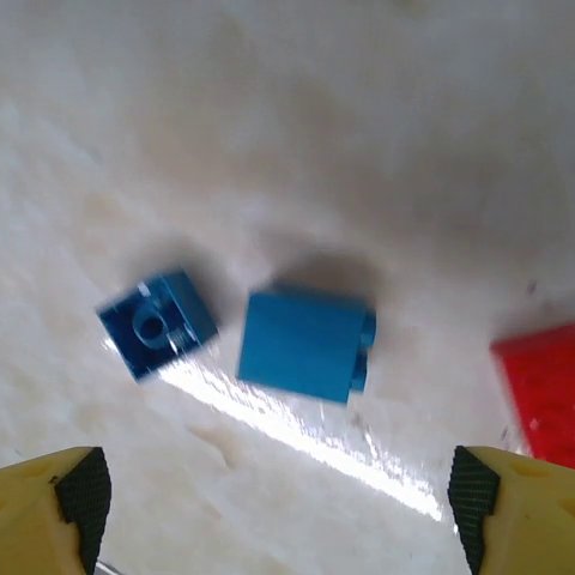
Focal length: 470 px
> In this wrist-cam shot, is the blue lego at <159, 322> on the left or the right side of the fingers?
left
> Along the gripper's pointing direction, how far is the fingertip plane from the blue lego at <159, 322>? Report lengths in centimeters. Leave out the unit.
9
